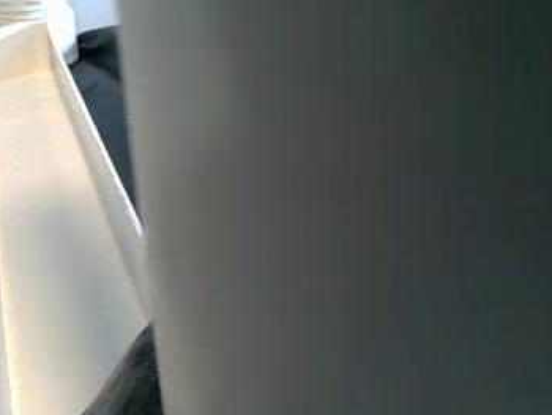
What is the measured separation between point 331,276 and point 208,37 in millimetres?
25

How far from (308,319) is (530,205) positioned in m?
0.02

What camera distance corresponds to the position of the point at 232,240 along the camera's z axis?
0.05 metres

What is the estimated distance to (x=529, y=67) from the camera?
3.8 centimetres

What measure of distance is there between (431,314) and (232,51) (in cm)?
2.3

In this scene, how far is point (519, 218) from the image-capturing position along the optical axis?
1.63 inches

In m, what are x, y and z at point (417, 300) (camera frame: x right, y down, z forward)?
(0.010, 0.007, 0.045)

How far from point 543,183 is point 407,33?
1.3 cm

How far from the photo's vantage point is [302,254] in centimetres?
4.5

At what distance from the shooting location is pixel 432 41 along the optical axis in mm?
39

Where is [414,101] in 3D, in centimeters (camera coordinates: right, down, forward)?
(0.9, -0.7, 4.0)

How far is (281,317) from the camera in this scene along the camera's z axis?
0.05m

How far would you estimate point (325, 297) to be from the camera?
4.6 centimetres

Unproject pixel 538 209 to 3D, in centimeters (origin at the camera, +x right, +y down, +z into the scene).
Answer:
(1.7, 0.0, 4.1)

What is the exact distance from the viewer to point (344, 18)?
4.0 centimetres

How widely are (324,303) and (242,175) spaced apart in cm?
1.1

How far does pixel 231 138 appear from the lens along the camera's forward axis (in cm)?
4.4
